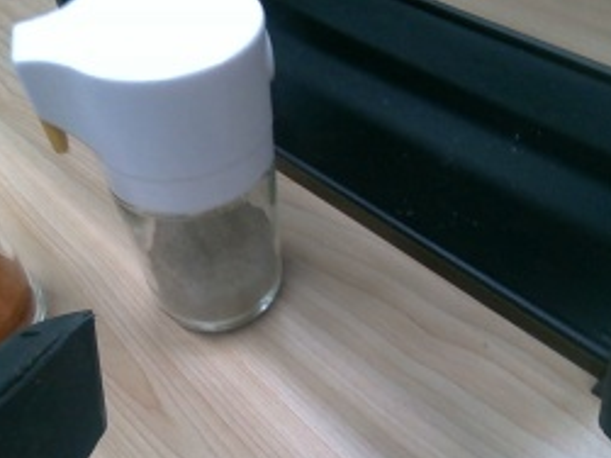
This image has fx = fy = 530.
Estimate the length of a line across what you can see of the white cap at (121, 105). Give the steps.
True span: about 6.6 cm
Endpoints: (35, 105), (268, 105)
Apparent span = 268 - 35 = 233 px
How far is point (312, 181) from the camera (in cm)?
28.0
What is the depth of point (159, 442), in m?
0.21
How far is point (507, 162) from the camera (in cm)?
28.1
